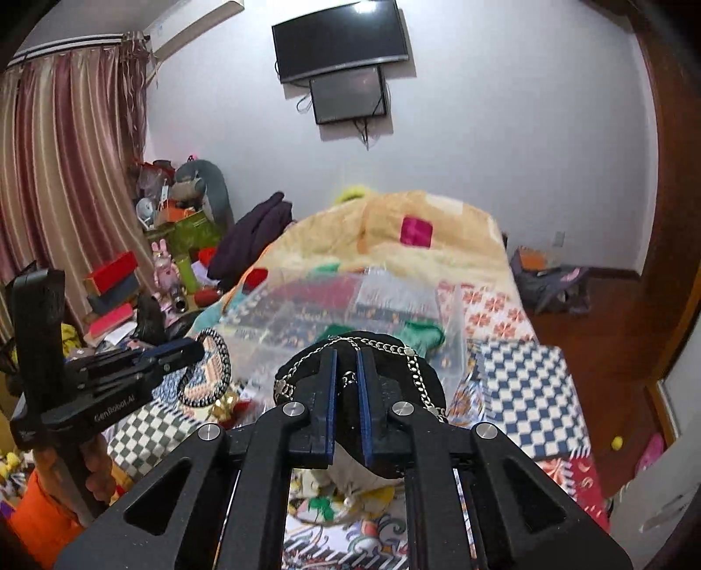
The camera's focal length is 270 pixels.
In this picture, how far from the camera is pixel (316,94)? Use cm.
116.5
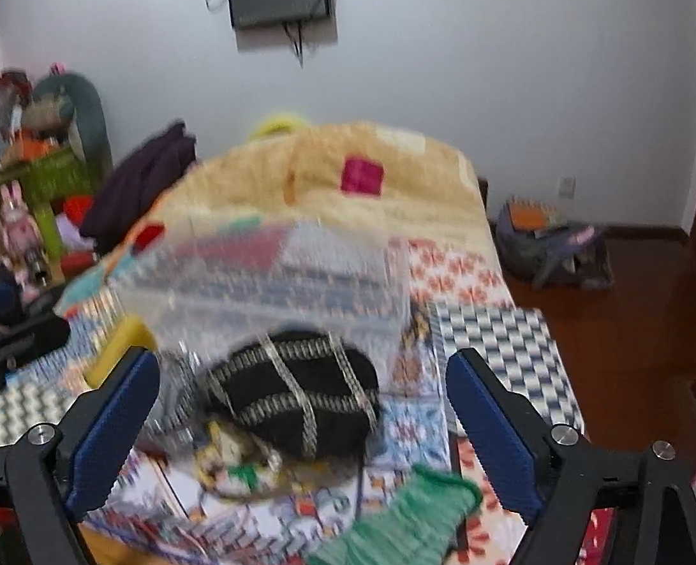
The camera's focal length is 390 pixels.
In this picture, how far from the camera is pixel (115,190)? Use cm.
84.7
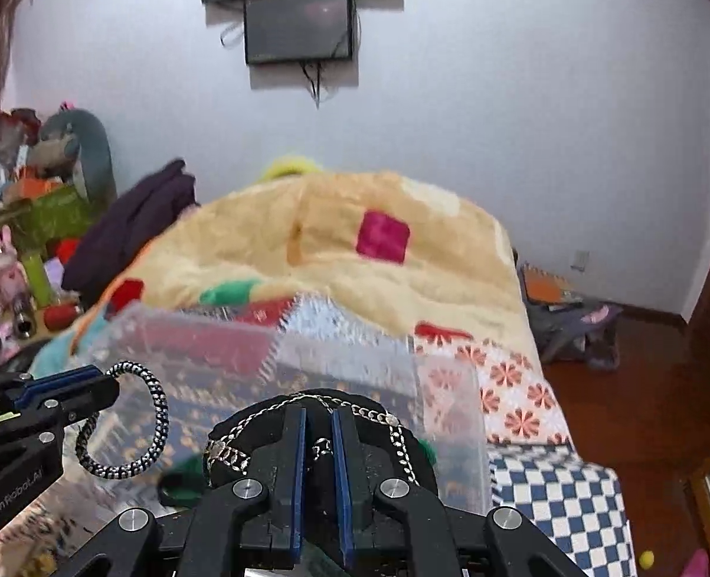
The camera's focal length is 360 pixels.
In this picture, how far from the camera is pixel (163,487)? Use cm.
18.5
